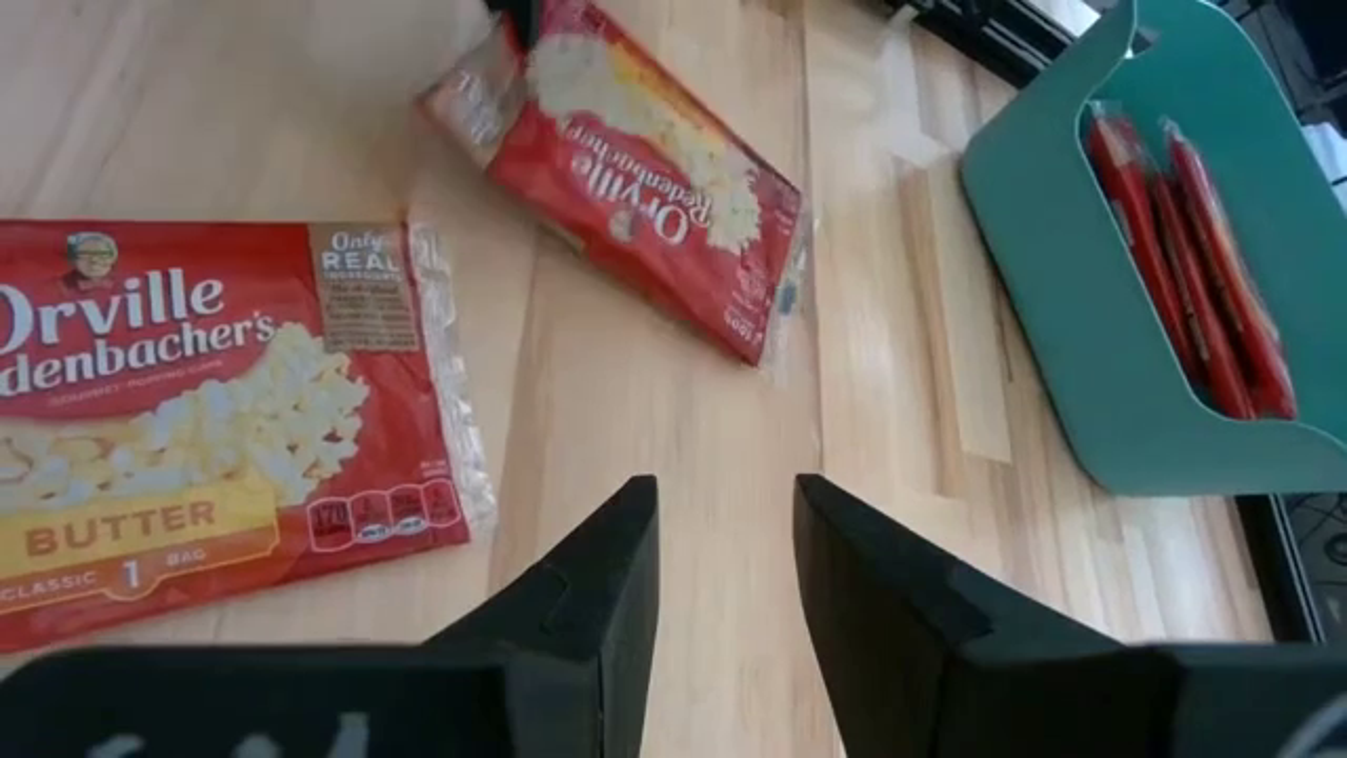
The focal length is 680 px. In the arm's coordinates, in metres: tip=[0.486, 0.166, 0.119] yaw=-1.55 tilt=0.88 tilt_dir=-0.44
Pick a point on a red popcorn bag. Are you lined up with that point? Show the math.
Red popcorn bag: pixel (236, 420)
Where the gripper would land if lowered vertically: (507, 583)
Gap right in the picture ~ -0.081 m
Gap up in the picture ~ 0.035 m
Picture right, in the arm's axes = (cos(yaw), sin(yaw)) = (cos(-1.55), sin(-1.55)) = (0.021, -1.000)
Picture up, in the arm's axes = (-sin(yaw), cos(yaw)) = (1.000, 0.021)
Move = gap right * picture right + gap up * picture up = -0.081 * (0.021, -1.000) + 0.035 * (1.000, 0.021) = (0.033, 0.082) m
Goal = tip + move = (0.486, 0.166) + (0.033, 0.082) = (0.519, 0.248) m
Length of the move = sqrt(0.033**2 + 0.082**2) = 0.088 m
Lined up (within 0.02 m)? 0.088 >= 0.02, so no
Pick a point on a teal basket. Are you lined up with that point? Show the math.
Teal basket: pixel (1158, 445)
Where the gripper would land if lowered vertically: (507, 583)
Gap right in the picture ~ 0.320 m
Gap up in the picture ~ 0.082 m
Picture right, in the arm's axes = (cos(yaw), sin(yaw)) = (cos(-1.55), sin(-1.55)) = (0.021, -1.000)
Picture up, in the arm's axes = (-sin(yaw), cos(yaw)) = (1.000, 0.021)
Move = gap right * picture right + gap up * picture up = 0.320 * (0.021, -1.000) + 0.082 * (1.000, 0.021) = (0.089, -0.318) m
Goal = tip + move = (0.486, 0.166) + (0.089, -0.318) = (0.575, -0.152) m
Length of the move = sqrt(0.089**2 + (-0.318)**2) = 0.330 m
Lined up (within 0.02 m)? 0.330 >= 0.02, so no
